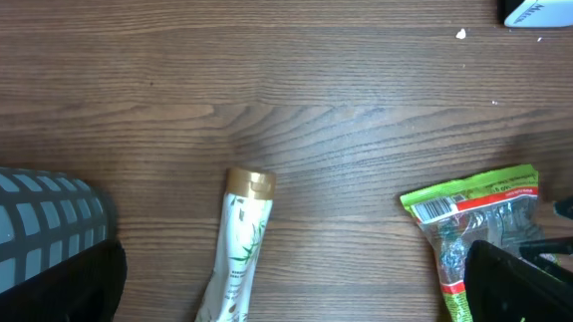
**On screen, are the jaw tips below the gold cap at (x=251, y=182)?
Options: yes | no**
yes

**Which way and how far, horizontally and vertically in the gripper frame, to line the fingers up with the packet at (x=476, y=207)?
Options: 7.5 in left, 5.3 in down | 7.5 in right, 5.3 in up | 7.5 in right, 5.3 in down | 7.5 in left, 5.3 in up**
7.5 in right, 5.3 in down

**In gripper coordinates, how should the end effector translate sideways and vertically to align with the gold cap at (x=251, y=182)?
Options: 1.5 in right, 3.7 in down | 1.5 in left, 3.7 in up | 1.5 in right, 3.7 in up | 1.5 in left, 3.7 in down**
1.5 in left, 3.7 in down

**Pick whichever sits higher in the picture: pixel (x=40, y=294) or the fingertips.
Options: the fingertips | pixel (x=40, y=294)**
the fingertips

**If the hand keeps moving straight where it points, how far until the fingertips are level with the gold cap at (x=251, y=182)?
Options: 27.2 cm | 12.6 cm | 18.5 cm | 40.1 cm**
18.5 cm

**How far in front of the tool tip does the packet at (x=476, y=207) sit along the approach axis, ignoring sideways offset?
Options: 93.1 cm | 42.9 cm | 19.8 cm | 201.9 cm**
19.8 cm

